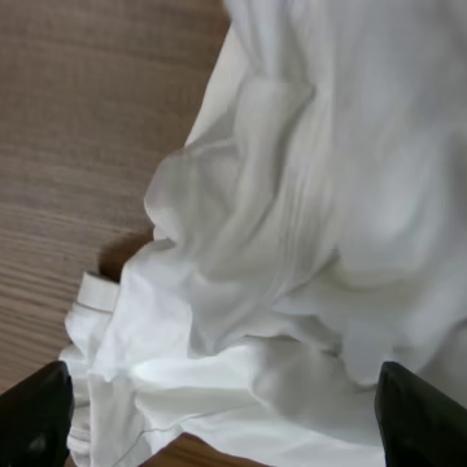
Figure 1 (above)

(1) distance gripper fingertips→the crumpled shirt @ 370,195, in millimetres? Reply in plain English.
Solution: The crumpled shirt @ 370,195 lies roughly 80 mm from the fingertips.
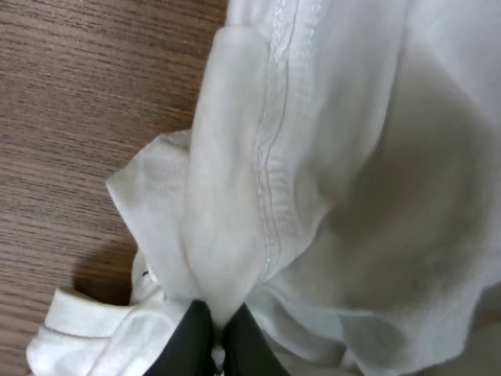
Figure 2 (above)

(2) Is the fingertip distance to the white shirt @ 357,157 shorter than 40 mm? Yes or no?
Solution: No.
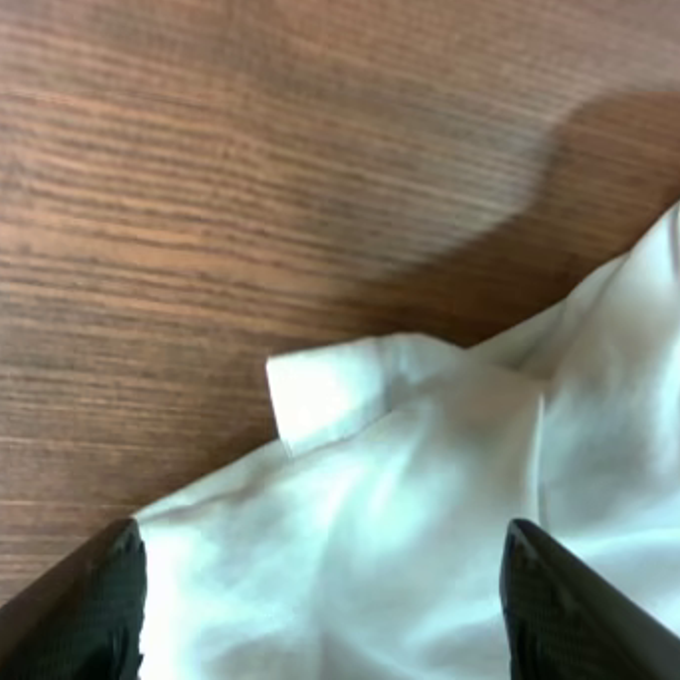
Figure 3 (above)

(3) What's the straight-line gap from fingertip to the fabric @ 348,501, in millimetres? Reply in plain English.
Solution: The gap from the gripper tips to the fabric @ 348,501 is around 59 mm.
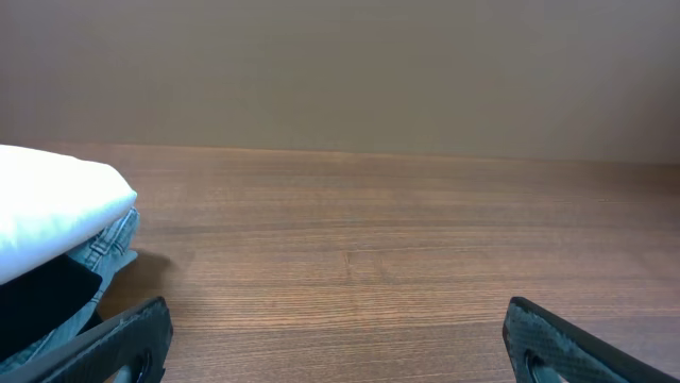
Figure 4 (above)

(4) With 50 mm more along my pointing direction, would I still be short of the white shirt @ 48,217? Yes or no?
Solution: Yes.
